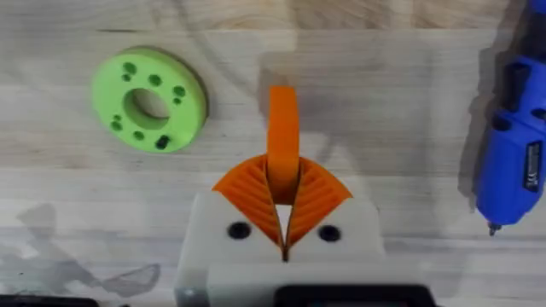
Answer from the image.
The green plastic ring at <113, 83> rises 0.023 m from the tabletop.
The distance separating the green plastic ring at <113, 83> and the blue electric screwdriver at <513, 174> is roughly 0.321 m.
